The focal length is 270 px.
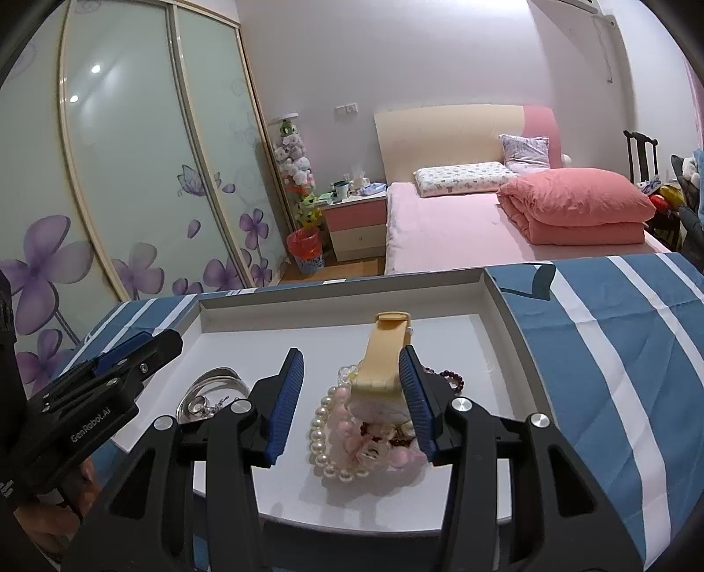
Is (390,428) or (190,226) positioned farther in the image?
(190,226)

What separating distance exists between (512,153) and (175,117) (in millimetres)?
2191

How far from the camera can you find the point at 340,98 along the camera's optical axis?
171.8 centimetres

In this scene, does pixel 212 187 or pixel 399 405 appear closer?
pixel 399 405

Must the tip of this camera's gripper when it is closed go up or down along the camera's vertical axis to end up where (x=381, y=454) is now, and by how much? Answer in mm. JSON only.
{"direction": "down", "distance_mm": 58}

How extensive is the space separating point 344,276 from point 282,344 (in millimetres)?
1638

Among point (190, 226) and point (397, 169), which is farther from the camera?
point (397, 169)

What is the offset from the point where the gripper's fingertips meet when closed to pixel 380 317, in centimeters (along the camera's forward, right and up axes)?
(3.3, 1.6, 1.7)

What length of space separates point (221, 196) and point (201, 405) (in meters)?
1.526

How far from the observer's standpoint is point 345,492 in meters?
0.125

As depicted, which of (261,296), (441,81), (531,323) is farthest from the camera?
(441,81)

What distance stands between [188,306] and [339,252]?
170.7 cm

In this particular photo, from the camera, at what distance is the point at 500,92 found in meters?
1.453

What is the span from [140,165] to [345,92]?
153.9cm

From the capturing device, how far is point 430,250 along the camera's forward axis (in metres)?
1.022

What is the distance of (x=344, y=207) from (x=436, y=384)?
1856 mm

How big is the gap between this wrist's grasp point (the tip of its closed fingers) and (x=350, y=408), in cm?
2.8

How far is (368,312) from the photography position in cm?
26.1

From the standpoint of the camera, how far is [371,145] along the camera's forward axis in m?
1.894

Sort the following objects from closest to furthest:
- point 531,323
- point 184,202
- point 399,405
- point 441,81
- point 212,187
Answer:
point 399,405 < point 531,323 < point 184,202 < point 212,187 < point 441,81

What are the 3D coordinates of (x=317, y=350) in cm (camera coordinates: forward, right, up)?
(23.8, -3.0, -5.8)

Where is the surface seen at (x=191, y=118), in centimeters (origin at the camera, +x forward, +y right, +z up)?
(110.2, -89.0, 93.2)

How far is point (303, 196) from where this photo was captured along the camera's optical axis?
200.5 centimetres

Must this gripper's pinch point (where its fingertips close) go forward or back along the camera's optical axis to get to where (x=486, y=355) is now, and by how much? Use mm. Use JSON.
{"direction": "forward", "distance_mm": 59}

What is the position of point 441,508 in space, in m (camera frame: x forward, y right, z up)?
(0.104, 0.049, -0.121)

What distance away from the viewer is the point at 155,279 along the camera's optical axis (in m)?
0.970

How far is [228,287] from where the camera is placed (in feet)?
4.895
